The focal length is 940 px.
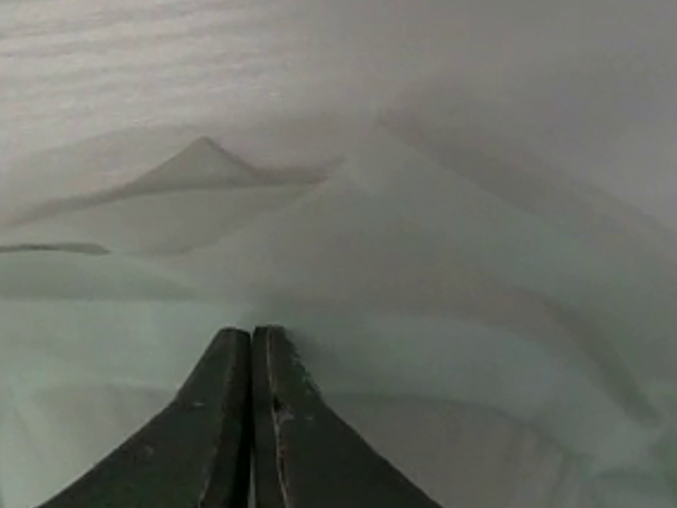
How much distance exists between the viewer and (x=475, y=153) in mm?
166

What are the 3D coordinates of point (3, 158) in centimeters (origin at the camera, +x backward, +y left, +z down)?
(-16.6, 6.1, -1.7)

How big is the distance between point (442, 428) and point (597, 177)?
0.051m

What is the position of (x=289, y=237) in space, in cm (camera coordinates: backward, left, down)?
(-15.6, 0.8, -0.3)

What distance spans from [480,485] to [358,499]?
0.293ft

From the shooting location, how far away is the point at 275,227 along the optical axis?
0.514 ft

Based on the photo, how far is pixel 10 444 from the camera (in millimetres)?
154

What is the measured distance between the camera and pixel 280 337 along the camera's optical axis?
136 mm

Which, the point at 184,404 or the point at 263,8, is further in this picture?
the point at 263,8

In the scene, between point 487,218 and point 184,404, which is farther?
point 487,218

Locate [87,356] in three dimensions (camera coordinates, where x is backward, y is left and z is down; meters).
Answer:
(-0.154, 0.042, 0.017)

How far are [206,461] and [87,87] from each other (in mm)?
92

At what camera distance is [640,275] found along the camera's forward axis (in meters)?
0.168

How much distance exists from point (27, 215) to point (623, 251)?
0.353ft

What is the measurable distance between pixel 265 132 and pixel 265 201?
1.4cm

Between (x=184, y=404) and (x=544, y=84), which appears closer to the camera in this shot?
(x=184, y=404)

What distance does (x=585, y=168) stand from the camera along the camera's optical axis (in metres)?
0.166

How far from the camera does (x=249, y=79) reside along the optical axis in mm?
162

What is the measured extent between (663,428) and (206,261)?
0.087 m

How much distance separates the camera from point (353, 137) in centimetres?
16.5

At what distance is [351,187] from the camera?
160mm
